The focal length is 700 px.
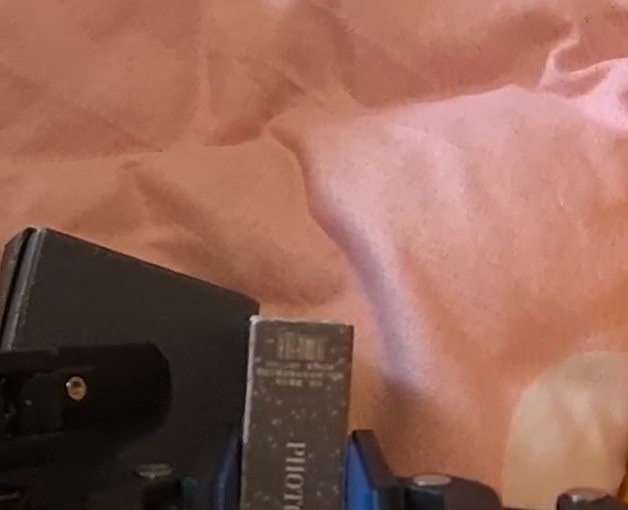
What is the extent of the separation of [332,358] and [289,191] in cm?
11.4

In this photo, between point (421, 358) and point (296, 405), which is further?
point (421, 358)

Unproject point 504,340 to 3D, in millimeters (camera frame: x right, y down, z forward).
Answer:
(56, 25, 203)

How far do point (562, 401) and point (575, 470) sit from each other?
0.02 m

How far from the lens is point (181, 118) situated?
26.6cm

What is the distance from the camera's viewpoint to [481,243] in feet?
0.71

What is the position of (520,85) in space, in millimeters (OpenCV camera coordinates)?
(80, -66, 263)

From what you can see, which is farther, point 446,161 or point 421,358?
point 446,161

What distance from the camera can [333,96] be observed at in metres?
0.27

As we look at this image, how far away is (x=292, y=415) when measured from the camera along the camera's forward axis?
0.458 ft

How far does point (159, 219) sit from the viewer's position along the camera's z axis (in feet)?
0.78

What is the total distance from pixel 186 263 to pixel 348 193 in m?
0.06

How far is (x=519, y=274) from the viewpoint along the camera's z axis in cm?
21.0

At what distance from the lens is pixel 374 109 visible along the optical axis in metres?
0.27

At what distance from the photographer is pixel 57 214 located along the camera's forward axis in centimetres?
22.7

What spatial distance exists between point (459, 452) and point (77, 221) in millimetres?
142

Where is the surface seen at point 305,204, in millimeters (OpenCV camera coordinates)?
(-3, -18, 245)

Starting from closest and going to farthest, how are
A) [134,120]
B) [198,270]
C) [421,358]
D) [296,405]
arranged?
[296,405] < [421,358] < [198,270] < [134,120]

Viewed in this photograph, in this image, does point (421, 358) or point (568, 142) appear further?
point (568, 142)

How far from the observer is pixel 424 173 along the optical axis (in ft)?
0.76

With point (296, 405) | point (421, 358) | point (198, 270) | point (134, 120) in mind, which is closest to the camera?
point (296, 405)

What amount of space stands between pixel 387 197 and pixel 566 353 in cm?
7.6

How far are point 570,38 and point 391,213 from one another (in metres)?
0.12
